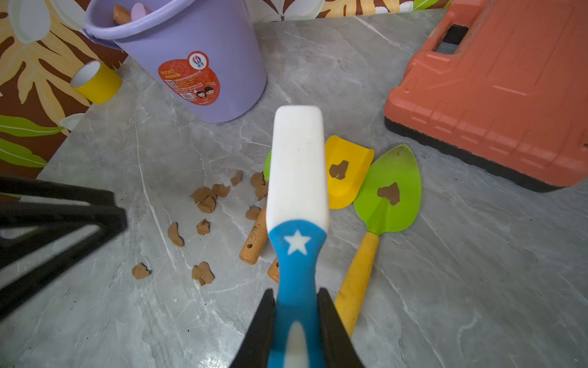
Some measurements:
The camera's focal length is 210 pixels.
The white brush near (297,165) closer than 50 mm to the lens? Return a boolean. -> False
Along the viewing direction, how far away is the surface at (322,170)? -> Roughly 122 mm.
Looking at this photo, what's the depth of the surface at (216,273)? -> Roughly 274 mm.
